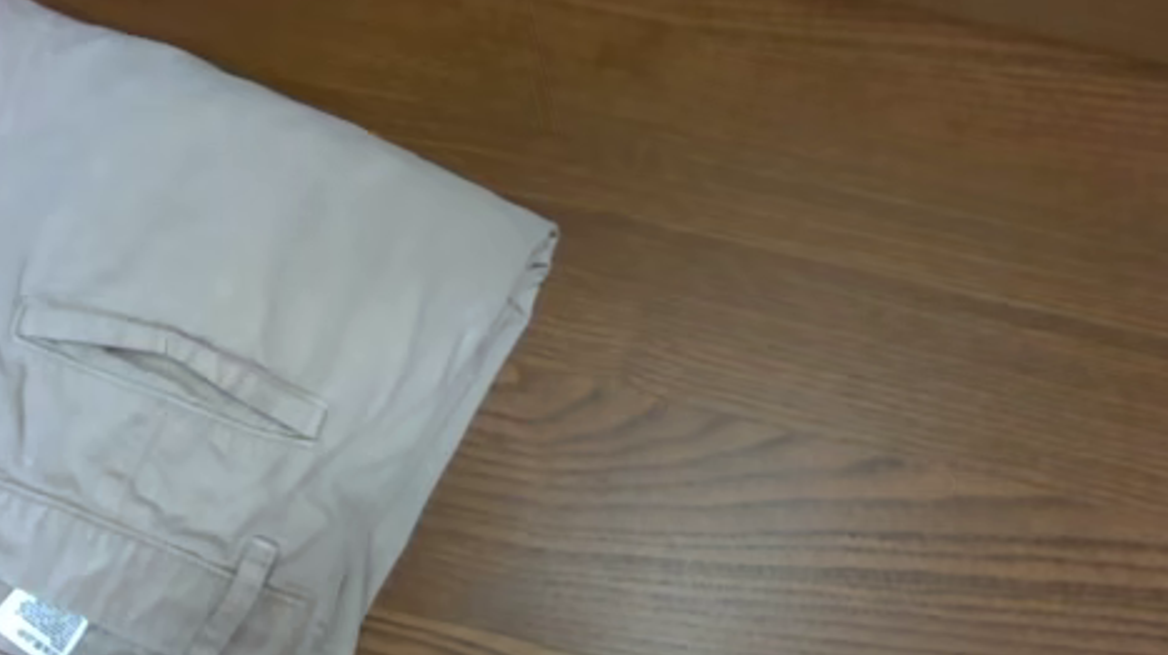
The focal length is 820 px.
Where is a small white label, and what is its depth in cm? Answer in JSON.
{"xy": [46, 628], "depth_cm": 32.3}
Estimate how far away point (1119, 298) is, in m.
0.408
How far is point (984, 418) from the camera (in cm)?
39.0
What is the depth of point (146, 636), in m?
0.310
